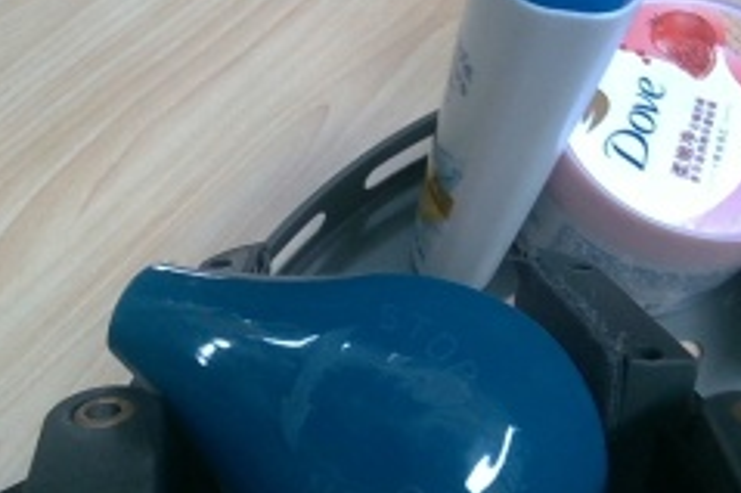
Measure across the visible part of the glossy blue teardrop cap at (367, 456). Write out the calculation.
True span: about 4.7 cm
Edge pixels: (198, 451), (607, 465)
Span in the image = sqrt((607 - 198)^2 + (465 - 451)^2) = 409 px
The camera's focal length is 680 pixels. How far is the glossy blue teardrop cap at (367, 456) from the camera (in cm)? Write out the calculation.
Depth = focal length * true span / span in the image = 680 * 4.7 / 409 = 7.8 cm
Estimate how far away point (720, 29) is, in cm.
22.5
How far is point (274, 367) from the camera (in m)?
0.076
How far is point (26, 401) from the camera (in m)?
0.251
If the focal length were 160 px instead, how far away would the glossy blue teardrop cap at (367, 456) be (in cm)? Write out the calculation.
Depth = focal length * true span / span in the image = 160 * 4.7 / 409 = 1.8 cm
